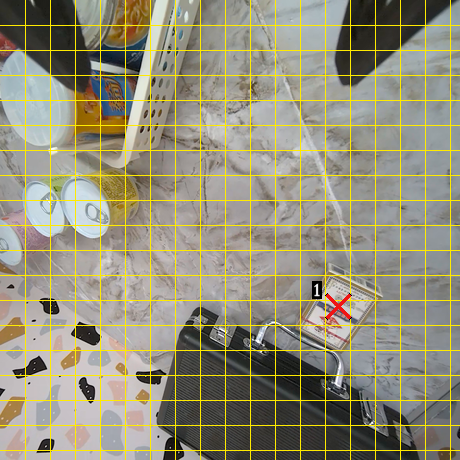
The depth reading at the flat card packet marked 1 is 29 cm.
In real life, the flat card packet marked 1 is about 9 cm long.
